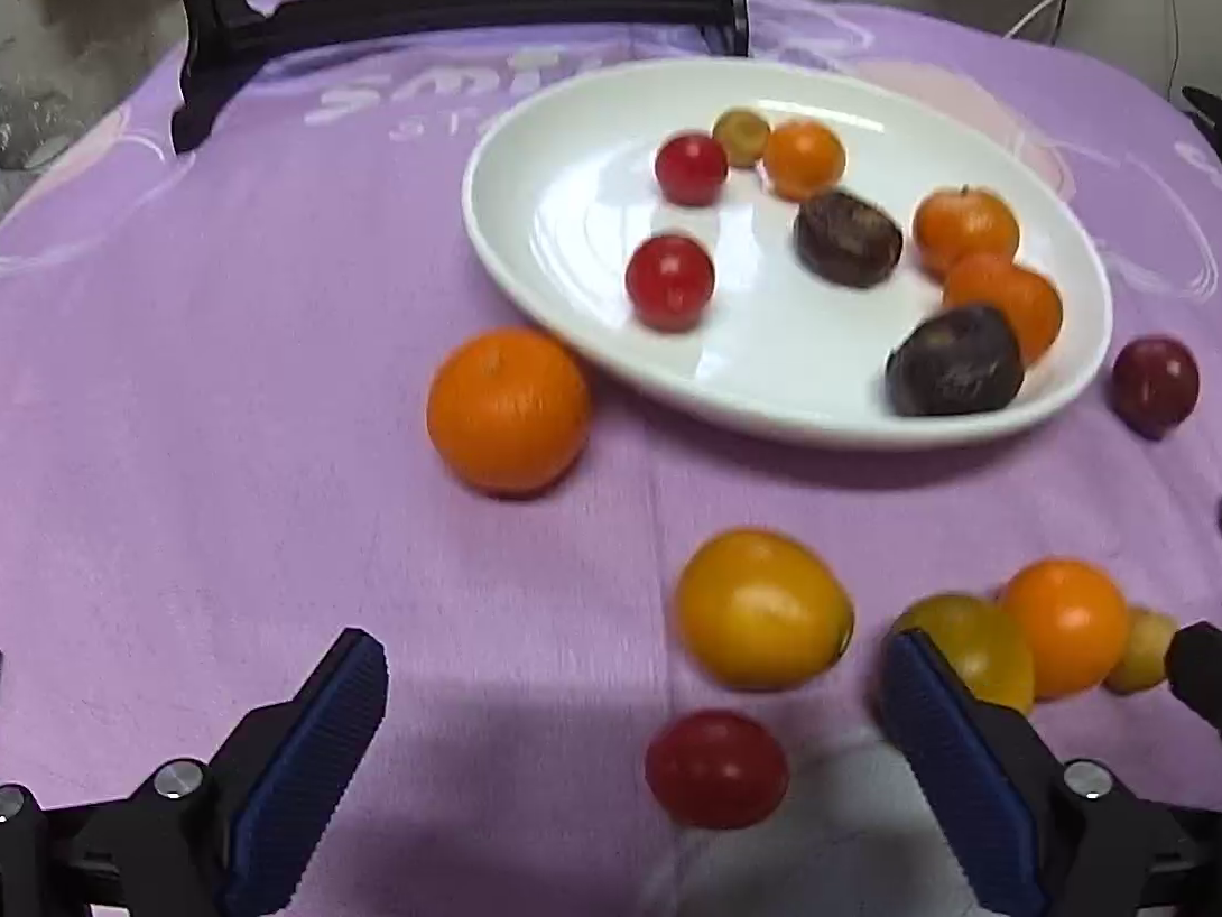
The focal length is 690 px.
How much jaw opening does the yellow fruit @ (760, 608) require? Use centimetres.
4.1 centimetres

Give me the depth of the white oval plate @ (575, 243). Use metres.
Looks like 0.253 metres.

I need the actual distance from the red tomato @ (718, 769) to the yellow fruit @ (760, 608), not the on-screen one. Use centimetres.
It comes to 3.6 centimetres.

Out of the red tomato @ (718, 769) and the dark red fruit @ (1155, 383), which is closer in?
The red tomato, it seems.

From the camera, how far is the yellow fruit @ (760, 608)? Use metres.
About 0.144 metres.

